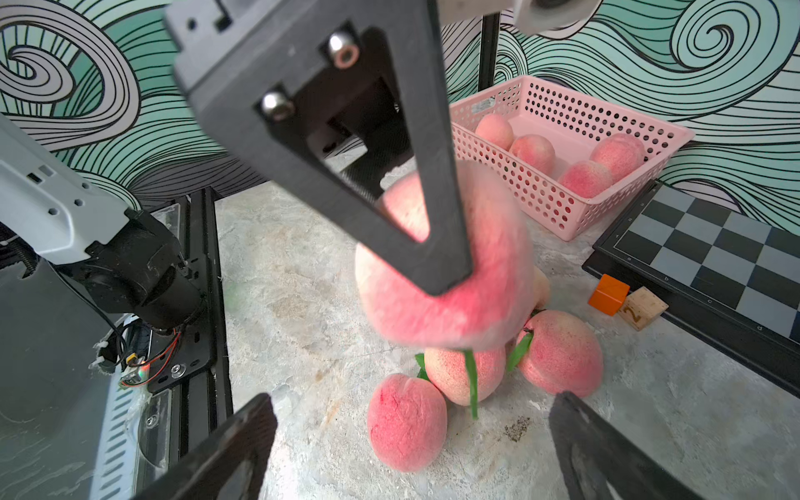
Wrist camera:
Prompt: Is it a mistake to try to cover the peach located at (406, 413) with a cloth cut exactly to the outline of the wooden cube located at (643, 308)?
Response: yes

Prompt: Which of the wooden cube located at (643, 308) or the peach located at (406, 413) could be photographed in full against the smaller backdrop?
Response: the wooden cube

Prompt: To approach the orange cube located at (609, 294) from the side away from the peach located at (406, 413), do I come in from the left or right, in the camera view?
Response: right

Prompt: If y counts upward from the bottom of the image, does max(y of the wooden cube located at (643, 308), y of the peach located at (406, 413)) equal the y of the wooden cube located at (643, 308)?
Response: yes

Prompt: Suppose the peach located at (406, 413) stays put and the wooden cube located at (643, 308) is blown toward it. Would the wooden cube located at (643, 308) drift to the right in the photo?
Response: no

